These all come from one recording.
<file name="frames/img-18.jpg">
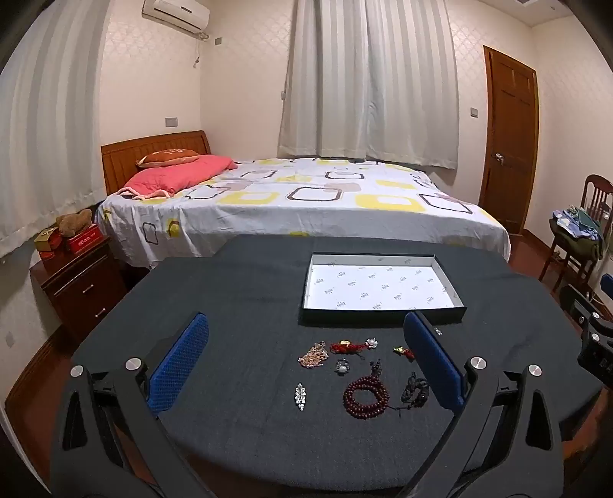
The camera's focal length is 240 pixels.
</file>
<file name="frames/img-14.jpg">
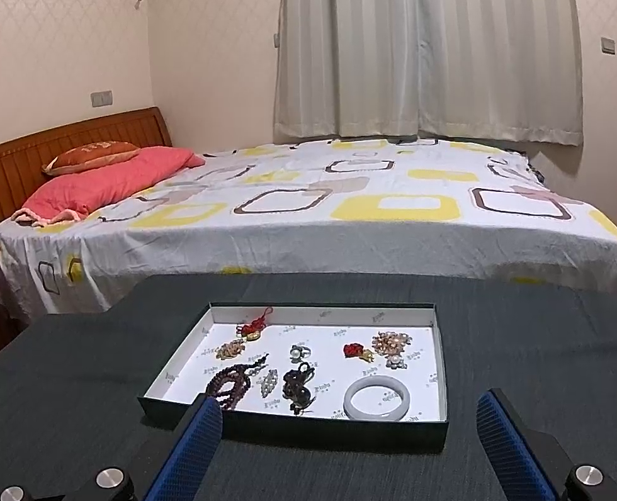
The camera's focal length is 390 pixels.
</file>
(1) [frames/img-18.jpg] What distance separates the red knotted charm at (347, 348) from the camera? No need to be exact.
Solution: ~35 centimeters
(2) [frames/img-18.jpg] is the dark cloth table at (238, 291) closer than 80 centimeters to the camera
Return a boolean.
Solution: True
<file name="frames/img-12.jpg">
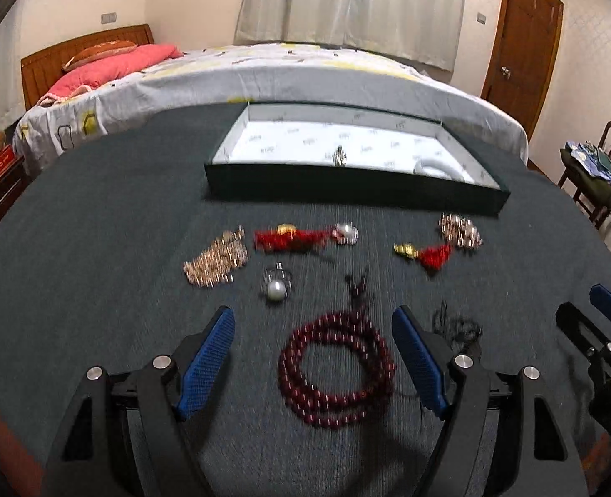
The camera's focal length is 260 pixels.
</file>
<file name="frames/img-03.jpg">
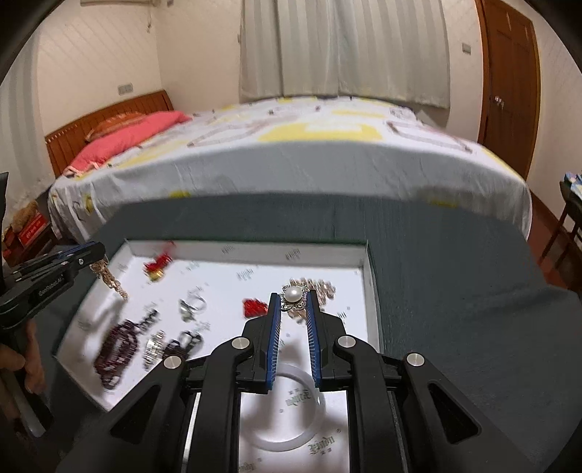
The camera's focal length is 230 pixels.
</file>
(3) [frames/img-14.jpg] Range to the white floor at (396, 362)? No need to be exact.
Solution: ~43 centimeters
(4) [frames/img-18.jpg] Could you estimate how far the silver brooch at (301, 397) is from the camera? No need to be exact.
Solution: ~28 centimeters
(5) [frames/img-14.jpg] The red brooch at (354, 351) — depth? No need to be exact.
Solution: ~45 centimeters
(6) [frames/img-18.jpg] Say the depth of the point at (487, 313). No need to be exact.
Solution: ~39 centimeters
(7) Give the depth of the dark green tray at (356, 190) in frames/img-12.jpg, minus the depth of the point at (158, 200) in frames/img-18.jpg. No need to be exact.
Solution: -76 centimeters
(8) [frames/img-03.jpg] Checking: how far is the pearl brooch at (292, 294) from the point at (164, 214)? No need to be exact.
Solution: ~39 centimeters
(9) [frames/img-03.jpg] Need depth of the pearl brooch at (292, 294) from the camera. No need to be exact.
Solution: ~13 centimeters
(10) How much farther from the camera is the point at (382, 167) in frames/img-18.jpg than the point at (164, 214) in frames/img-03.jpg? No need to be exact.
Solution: 130 centimeters
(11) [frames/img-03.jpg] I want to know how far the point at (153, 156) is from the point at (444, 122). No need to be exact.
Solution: ~195 centimeters
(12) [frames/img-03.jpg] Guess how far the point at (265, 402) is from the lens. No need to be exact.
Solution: ~13 centimeters
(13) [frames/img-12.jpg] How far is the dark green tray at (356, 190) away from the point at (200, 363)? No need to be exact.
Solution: ~19 centimeters
